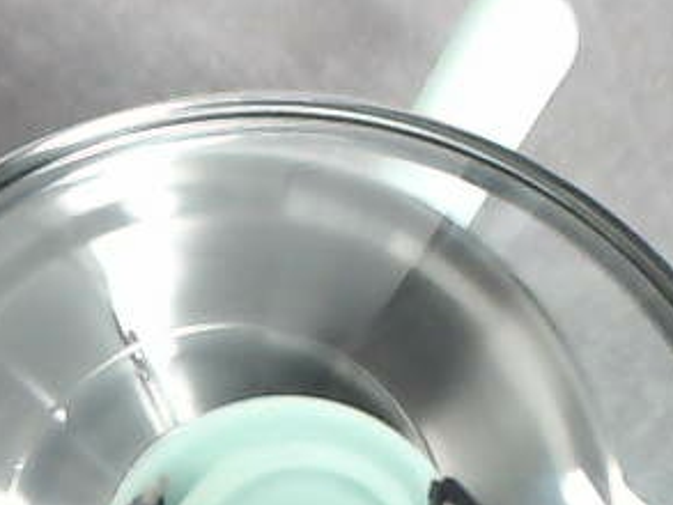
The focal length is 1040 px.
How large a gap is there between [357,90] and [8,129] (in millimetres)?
133

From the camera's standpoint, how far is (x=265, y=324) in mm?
198

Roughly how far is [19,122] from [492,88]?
0.196m

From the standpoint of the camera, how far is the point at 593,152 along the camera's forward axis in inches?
15.99

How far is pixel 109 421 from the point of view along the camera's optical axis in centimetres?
19.2

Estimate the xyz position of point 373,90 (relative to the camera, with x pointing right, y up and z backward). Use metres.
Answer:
(0.014, 0.063, -0.407)

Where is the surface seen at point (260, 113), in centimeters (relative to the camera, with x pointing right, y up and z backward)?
(-1.3, 2.4, -18.2)

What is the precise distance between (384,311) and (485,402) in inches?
0.99

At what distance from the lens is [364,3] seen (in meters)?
0.421

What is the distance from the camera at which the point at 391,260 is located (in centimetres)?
19.3

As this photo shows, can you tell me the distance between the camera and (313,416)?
0.120m

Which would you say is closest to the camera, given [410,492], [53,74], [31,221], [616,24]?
[410,492]

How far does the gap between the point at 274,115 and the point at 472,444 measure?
0.232ft

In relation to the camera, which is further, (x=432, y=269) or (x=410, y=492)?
(x=432, y=269)

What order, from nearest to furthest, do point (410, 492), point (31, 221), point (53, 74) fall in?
point (410, 492) < point (31, 221) < point (53, 74)

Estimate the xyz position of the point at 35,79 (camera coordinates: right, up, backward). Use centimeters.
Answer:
(-11.4, 6.6, -39.3)

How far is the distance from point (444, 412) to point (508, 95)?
0.103m

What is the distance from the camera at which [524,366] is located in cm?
18.8

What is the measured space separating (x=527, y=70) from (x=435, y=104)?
0.026 metres

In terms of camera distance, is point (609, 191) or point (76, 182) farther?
point (609, 191)

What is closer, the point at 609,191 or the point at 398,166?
the point at 398,166

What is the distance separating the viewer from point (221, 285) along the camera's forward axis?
0.194 metres

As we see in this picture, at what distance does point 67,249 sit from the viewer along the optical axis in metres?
0.181
